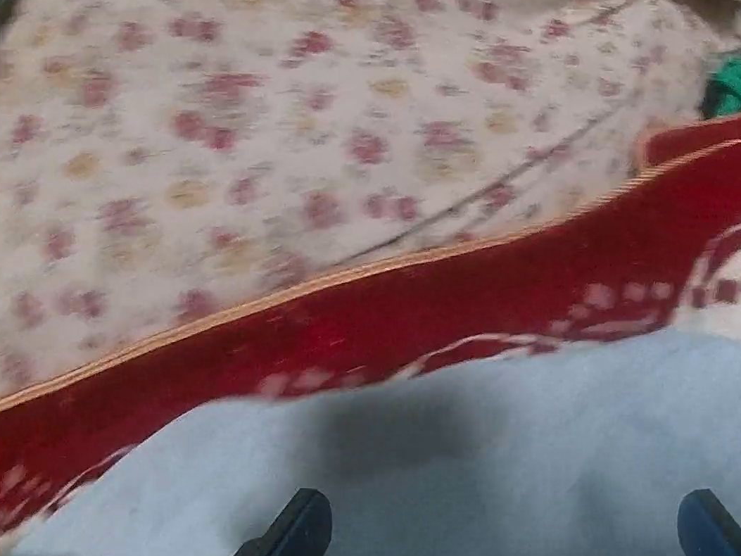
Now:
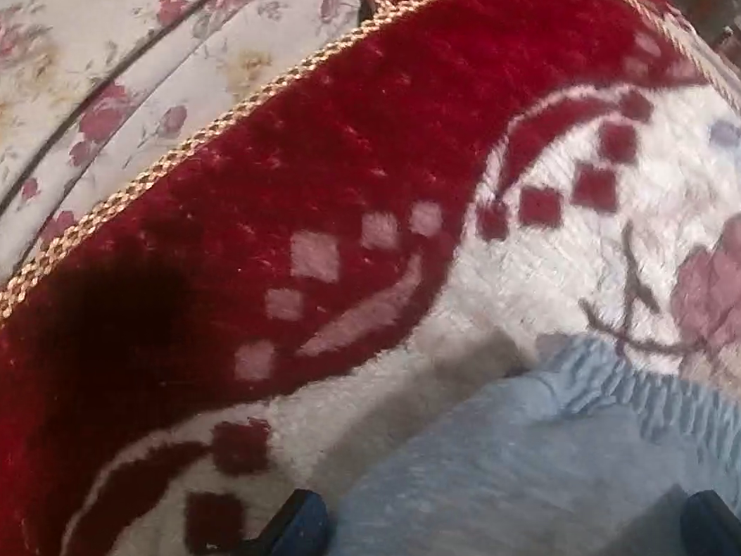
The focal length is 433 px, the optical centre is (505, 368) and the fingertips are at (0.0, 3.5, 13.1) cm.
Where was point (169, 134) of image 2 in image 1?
[528, 217]
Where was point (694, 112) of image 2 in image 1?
out of view
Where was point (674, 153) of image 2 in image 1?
out of view
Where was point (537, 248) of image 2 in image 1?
[723, 314]
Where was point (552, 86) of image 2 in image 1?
[736, 220]
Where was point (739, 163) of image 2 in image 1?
out of view
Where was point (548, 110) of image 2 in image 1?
[733, 234]
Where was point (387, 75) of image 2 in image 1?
[644, 211]
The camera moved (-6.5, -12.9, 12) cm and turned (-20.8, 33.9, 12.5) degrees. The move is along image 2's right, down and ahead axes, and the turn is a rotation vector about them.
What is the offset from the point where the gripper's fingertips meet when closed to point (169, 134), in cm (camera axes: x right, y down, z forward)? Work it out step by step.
Match in image 1: (528, 217)
Lens distortion: too large to triangulate
Depth by eye ≈ 12.3 cm
Right of the camera ≈ -14.5 cm
Down from the camera ≈ -10.1 cm
Offset = (right, down, depth) - fingertips = (-14.5, -10.1, 12.3) - (0.0, 3.5, 13.1) = (-14.5, -13.6, -0.8) cm
Between the fingers? no
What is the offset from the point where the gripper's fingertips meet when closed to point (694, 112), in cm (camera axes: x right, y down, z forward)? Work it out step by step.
Match in image 1: out of view, so can't triangulate
Depth by eye ≈ 21.8 cm
Right of the camera ≈ 11.9 cm
Down from the camera ≈ -16.1 cm
Offset = (right, down, depth) - fingertips = (11.9, -16.1, 21.8) - (0.0, 3.5, 13.1) = (11.9, -19.6, 8.7) cm
Between the fingers? no
